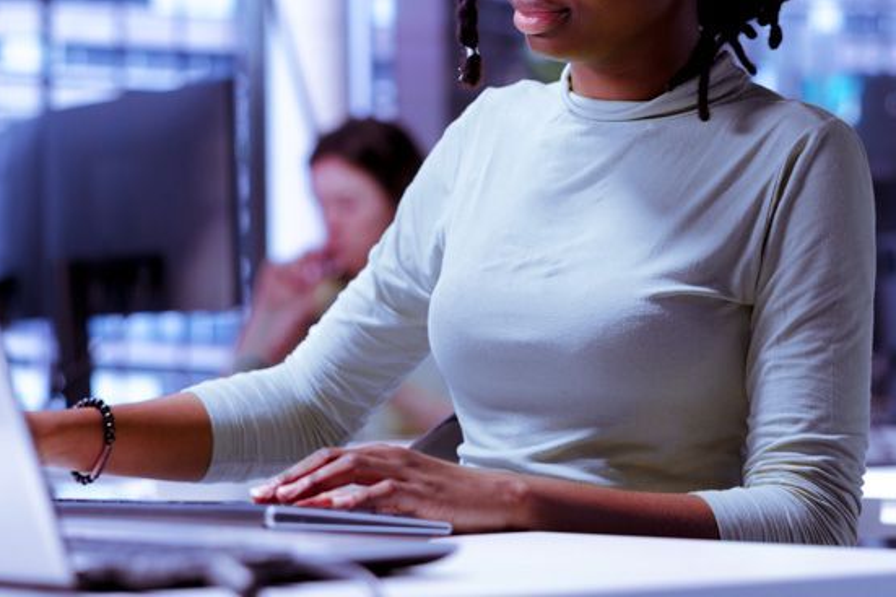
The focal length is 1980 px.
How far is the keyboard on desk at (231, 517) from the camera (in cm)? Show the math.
Edge pixels: (54, 502), (452, 527)
Actual size ≈ 22.9 cm
Size in pixels = √((452 − 54)² + (527 − 502)²) = 399 px
Depth = focal length × actual size / size in pixels = 1980 × 22.9 / 399 = 113.6 cm
